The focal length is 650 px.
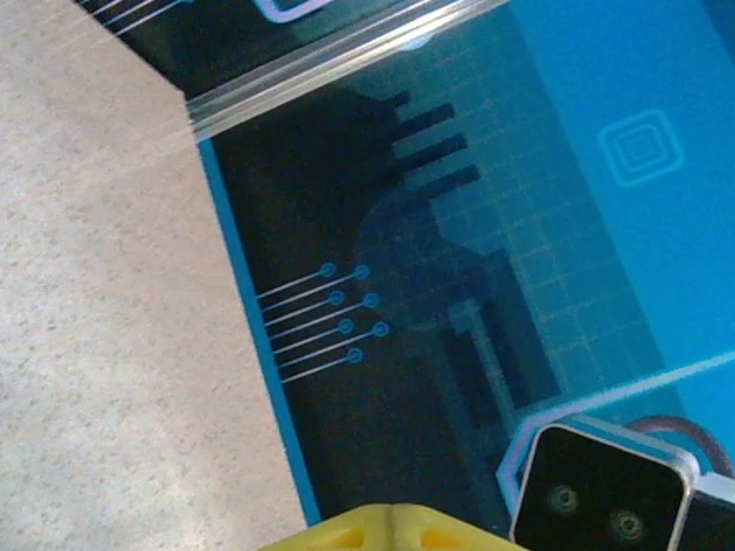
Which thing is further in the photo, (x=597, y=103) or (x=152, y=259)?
(x=597, y=103)

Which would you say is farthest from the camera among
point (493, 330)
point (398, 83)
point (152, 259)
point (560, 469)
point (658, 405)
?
point (398, 83)

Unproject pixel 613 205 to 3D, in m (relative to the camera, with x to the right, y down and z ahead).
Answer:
(0.272, -0.077, 0.707)

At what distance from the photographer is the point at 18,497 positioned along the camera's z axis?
33.8cm

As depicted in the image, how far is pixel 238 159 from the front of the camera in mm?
855

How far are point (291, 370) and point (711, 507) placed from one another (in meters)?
0.64

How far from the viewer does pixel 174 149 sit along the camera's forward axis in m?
0.72

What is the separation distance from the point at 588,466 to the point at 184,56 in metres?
0.72

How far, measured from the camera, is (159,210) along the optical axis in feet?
2.05

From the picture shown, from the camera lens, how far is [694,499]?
0.531ft

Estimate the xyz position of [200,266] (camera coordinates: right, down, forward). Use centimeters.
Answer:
(-17.1, -0.9, 66.4)

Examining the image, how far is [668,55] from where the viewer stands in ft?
2.37

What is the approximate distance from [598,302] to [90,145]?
52.4 cm

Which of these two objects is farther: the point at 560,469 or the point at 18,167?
the point at 18,167

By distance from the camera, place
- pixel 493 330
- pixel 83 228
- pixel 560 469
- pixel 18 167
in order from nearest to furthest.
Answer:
1. pixel 560 469
2. pixel 18 167
3. pixel 83 228
4. pixel 493 330

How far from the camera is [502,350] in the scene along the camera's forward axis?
2.329 ft

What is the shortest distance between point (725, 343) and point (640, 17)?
38.3 cm

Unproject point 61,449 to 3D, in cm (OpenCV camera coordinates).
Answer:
(-18.3, 10.4, 38.2)

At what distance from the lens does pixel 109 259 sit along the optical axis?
0.51 metres

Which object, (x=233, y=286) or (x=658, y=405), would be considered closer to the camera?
(x=658, y=405)

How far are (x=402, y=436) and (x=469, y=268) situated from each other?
20.7 centimetres

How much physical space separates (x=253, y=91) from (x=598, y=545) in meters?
0.76

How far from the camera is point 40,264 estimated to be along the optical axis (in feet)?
1.41
